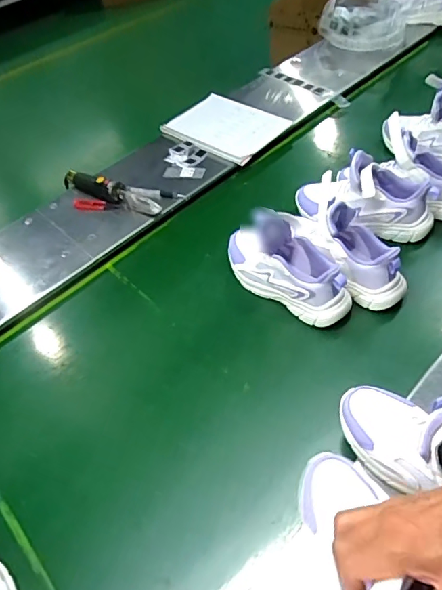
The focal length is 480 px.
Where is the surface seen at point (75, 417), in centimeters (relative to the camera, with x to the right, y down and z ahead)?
(-20.9, 17.4, 71.9)

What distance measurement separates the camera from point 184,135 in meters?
1.112

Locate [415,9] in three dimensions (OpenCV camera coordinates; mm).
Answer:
(575, -840, 1331)

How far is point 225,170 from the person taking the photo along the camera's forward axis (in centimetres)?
104.3

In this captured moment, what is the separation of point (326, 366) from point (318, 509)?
0.236 metres

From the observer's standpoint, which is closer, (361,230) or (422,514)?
(422,514)

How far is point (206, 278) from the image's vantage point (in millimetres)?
862

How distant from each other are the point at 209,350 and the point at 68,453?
0.242 meters

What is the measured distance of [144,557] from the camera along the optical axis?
0.593m

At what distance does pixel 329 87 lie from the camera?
1215 millimetres

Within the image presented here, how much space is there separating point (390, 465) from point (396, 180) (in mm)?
503

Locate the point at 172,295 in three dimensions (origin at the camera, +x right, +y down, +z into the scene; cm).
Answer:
(-8.4, -0.2, 85.5)

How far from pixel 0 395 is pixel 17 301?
6.91 inches

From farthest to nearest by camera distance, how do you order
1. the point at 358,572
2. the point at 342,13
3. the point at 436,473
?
the point at 342,13, the point at 436,473, the point at 358,572

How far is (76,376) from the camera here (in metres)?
0.758

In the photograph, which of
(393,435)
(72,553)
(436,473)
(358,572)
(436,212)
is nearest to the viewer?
(358,572)

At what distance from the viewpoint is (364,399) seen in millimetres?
594

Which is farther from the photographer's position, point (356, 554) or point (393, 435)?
point (393, 435)

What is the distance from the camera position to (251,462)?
64.4 centimetres

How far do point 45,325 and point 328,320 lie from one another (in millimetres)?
471

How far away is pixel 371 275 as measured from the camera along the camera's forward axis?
72.4 centimetres

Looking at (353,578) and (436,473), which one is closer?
(353,578)

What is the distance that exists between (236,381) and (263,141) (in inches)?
23.59
